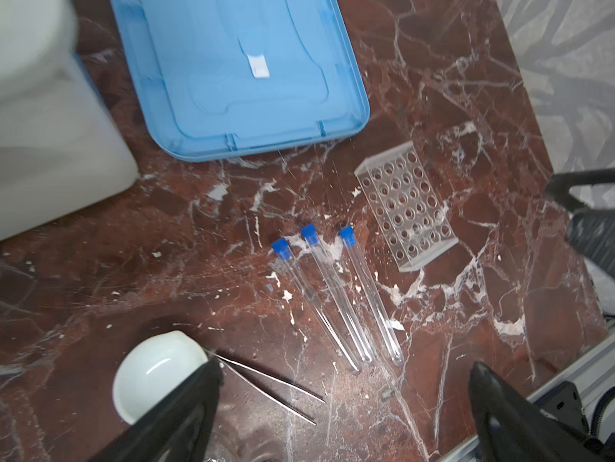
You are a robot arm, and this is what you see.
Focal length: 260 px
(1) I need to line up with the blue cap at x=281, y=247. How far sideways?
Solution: Something like 0.061 m to the left.
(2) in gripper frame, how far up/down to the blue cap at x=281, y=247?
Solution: The up/down offset of the blue cap at x=281, y=247 from the tool axis, in the tool frame, is 0.049 m down.
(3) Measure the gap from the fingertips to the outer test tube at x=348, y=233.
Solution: That's about 0.211 m.
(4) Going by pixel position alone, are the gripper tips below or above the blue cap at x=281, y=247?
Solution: The gripper tips appear below the blue cap at x=281, y=247 in the picture.
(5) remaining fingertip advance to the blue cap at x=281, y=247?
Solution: 0.174 m in the pointing direction.
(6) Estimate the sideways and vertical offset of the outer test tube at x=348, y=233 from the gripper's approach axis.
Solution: It's 0.010 m to the right and 0.050 m down.
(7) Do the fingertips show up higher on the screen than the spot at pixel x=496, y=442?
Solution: Yes.
